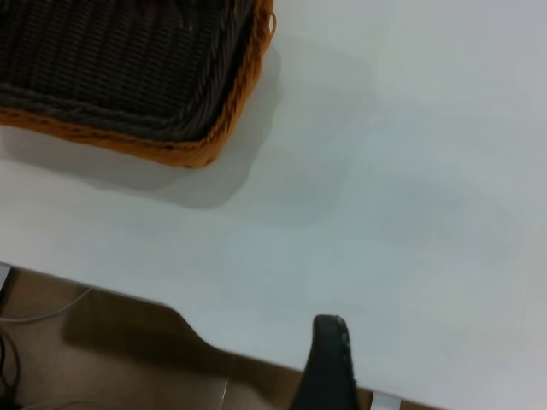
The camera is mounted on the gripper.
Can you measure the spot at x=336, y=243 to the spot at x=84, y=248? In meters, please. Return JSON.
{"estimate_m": 0.223}
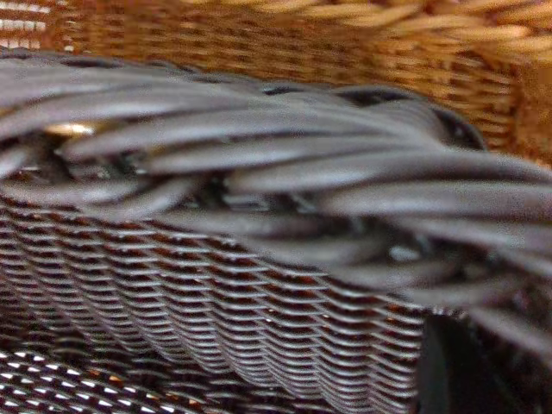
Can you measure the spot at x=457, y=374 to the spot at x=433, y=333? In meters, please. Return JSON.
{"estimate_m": 0.018}
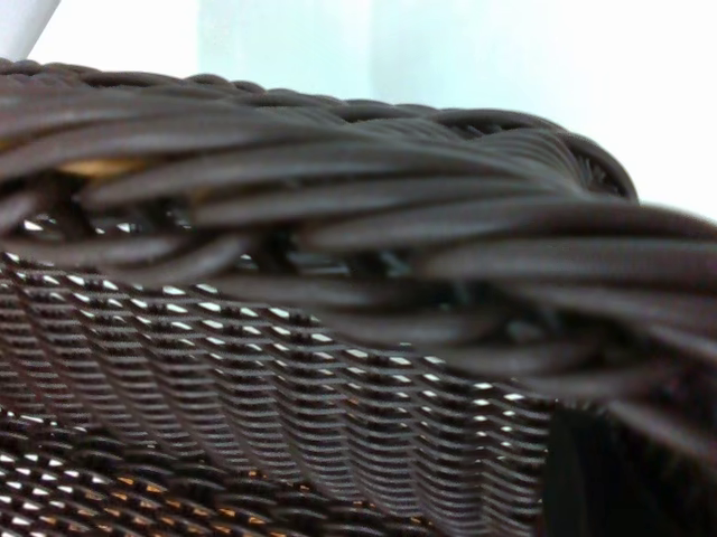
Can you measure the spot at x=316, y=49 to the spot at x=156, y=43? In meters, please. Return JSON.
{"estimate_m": 0.126}
